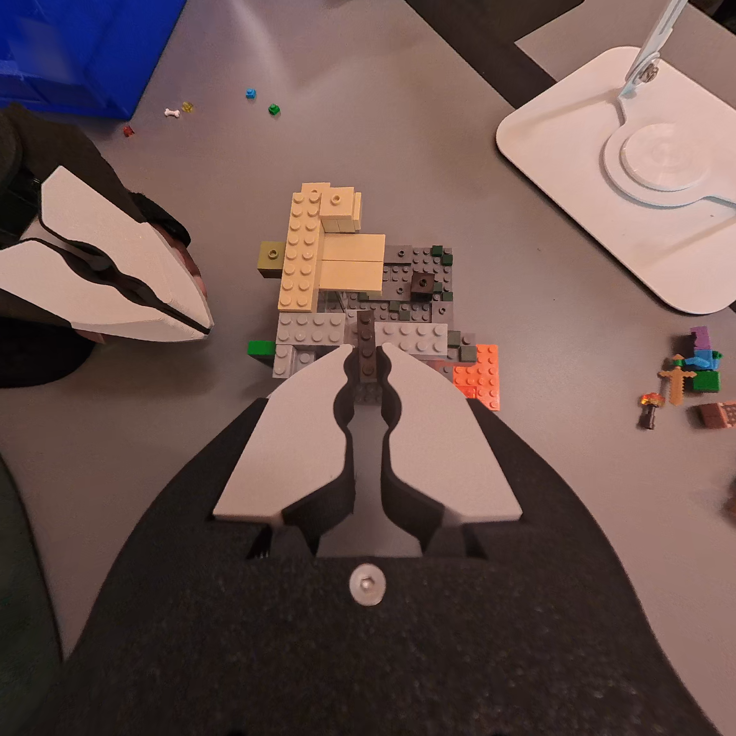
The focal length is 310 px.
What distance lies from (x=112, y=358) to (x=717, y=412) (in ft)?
1.421

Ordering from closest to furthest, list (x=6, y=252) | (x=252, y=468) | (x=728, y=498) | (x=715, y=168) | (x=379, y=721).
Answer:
(x=379, y=721), (x=252, y=468), (x=6, y=252), (x=728, y=498), (x=715, y=168)

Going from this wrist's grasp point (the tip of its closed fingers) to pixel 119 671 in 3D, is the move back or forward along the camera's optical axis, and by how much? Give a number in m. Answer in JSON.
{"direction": "back", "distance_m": 0.103}

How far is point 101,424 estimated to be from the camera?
0.790 feet

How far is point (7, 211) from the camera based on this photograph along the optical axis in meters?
0.142

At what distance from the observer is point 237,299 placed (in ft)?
0.842

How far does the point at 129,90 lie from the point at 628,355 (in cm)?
50.4

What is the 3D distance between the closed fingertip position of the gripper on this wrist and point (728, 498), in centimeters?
24.9

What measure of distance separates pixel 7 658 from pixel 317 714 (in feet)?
1.016

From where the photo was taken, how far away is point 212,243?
27.1cm

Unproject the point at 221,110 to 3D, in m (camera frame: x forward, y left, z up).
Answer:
(0.307, 0.146, 0.256)

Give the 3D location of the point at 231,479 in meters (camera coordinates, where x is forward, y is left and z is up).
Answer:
(0.070, 0.031, -0.025)

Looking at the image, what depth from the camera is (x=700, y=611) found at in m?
0.182

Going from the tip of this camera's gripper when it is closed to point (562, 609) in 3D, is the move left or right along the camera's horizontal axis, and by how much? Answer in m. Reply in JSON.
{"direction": "right", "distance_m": 0.029}

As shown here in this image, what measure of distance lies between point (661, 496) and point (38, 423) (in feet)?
1.489

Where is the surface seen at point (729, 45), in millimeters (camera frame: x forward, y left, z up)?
(273, -319, 285)

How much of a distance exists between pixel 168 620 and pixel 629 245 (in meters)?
0.323

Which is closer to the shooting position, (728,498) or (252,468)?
(252,468)

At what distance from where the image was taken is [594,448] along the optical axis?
0.680 feet

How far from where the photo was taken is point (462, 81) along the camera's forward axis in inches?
11.40

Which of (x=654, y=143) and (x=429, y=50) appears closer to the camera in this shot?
(x=654, y=143)

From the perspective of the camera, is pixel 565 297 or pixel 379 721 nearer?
pixel 379 721

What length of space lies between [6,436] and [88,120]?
31.7 centimetres

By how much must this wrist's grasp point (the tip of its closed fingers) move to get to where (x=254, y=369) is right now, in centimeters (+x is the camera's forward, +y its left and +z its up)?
(9.7, 8.9, -1.0)

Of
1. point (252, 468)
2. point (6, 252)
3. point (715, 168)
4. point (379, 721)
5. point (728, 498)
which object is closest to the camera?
point (379, 721)

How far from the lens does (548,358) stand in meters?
0.224

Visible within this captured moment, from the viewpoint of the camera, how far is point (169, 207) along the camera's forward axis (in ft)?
0.932
